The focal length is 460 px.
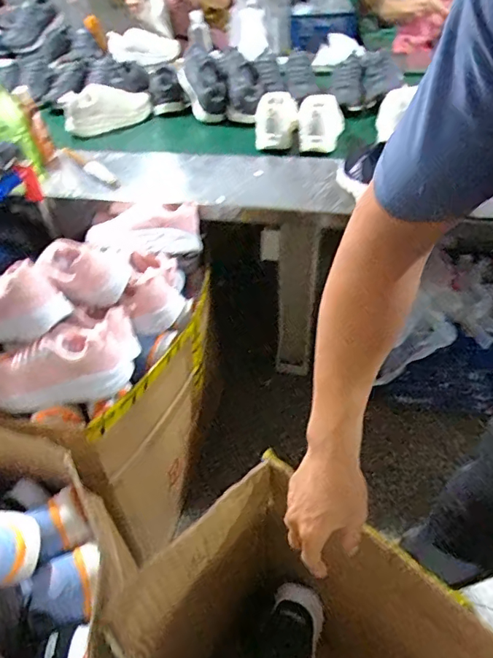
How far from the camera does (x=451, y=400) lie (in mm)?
1275

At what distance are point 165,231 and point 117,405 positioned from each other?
369 mm

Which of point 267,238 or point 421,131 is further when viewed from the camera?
point 267,238

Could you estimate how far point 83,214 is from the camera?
1139mm

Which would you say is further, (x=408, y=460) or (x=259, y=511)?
(x=408, y=460)

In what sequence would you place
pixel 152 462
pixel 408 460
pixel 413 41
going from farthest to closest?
pixel 413 41
pixel 408 460
pixel 152 462

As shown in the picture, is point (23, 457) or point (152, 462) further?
point (152, 462)

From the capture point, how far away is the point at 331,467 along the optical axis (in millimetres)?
445

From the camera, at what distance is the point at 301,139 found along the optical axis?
3.634 feet

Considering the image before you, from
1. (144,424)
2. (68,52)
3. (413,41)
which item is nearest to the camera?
(144,424)

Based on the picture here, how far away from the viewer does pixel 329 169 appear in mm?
1036

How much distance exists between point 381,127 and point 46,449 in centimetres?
101.6

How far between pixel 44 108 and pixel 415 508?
1.790 m

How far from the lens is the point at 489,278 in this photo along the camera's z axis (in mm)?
1229

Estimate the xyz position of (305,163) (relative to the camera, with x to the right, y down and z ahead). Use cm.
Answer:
(13.9, -39.4, 110.1)

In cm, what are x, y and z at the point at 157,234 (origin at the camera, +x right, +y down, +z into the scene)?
(-18.1, -19.1, 93.8)

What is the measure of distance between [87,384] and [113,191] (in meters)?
0.510

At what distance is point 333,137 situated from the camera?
1161 millimetres

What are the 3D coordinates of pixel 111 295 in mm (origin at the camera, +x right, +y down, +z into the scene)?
(-246, -60, 845)

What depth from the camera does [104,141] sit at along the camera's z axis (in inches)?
56.82

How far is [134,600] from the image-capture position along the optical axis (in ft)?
1.861

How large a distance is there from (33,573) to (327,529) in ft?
1.430

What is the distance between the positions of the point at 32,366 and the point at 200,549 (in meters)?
0.377
